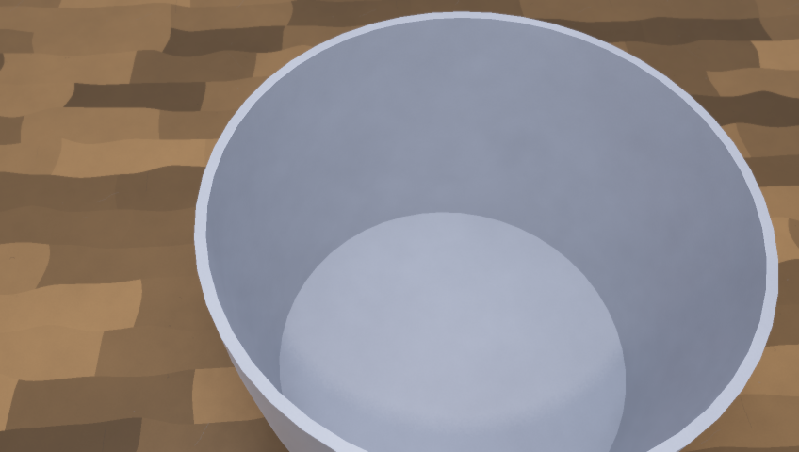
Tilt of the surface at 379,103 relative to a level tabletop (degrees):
86
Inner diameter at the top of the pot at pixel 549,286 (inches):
9.3
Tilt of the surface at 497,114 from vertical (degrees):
5
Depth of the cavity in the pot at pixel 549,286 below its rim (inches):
6.1
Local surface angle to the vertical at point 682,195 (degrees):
3
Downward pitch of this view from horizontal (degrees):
56
